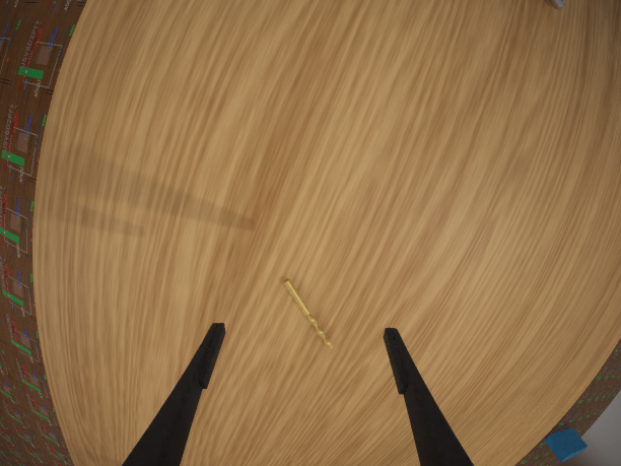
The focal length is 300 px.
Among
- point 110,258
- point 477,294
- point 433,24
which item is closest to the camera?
point 433,24

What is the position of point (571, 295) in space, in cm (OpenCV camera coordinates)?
(26.4, 6.4, 22.3)

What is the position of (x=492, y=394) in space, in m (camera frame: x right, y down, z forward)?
(0.193, 0.171, 0.251)

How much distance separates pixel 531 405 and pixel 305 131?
16.90 inches

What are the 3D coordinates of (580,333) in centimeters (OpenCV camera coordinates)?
(32.8, 12.2, 25.1)

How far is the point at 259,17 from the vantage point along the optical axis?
0.127m

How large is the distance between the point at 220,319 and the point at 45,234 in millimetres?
133

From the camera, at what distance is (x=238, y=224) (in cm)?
16.1

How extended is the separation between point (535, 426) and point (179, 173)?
1.859ft

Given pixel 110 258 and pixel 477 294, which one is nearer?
pixel 110 258

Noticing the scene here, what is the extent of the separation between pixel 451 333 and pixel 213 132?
21.3 cm

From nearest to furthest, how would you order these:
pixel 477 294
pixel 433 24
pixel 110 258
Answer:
pixel 433 24, pixel 110 258, pixel 477 294

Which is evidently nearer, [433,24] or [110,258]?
[433,24]

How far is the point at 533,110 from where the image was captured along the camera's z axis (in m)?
0.159

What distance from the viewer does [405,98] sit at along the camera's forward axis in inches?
5.89

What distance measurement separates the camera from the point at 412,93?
149 mm

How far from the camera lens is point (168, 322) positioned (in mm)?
176

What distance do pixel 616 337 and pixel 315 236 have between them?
524mm

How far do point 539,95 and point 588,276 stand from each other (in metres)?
0.200

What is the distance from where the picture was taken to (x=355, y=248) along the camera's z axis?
0.572 feet

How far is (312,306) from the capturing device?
0.601 ft

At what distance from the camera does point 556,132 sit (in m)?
0.166
